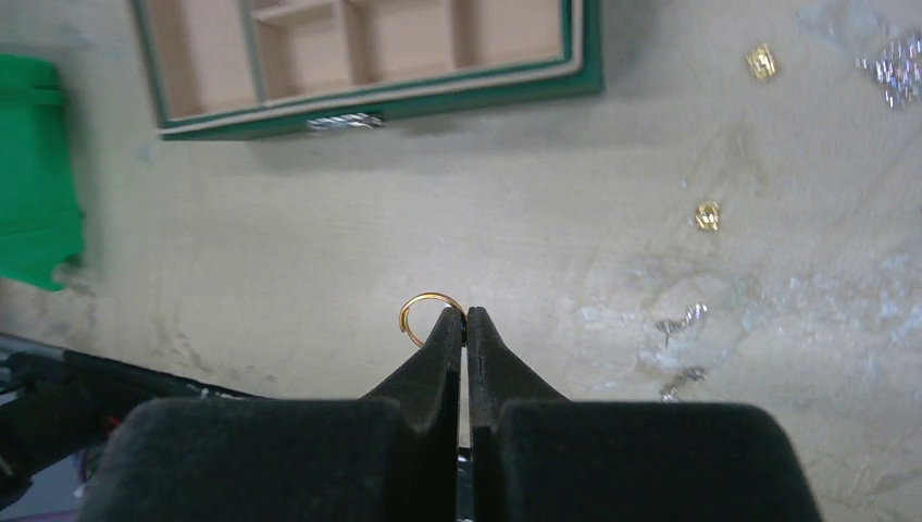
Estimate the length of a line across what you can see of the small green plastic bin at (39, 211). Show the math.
True size: about 16.7 cm
Edges: (41, 60), (41, 287)
Size in the image = 287 - 60 = 227 px
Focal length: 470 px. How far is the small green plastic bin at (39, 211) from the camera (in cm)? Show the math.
Depth = focal length * true size / size in the image = 470 * 16.7 / 227 = 34.6 cm
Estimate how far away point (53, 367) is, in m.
0.429
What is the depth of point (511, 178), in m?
0.254
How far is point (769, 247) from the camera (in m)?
0.221
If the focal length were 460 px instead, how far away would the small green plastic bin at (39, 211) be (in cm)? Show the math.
Depth = focal length * true size / size in the image = 460 * 16.7 / 227 = 33.8 cm
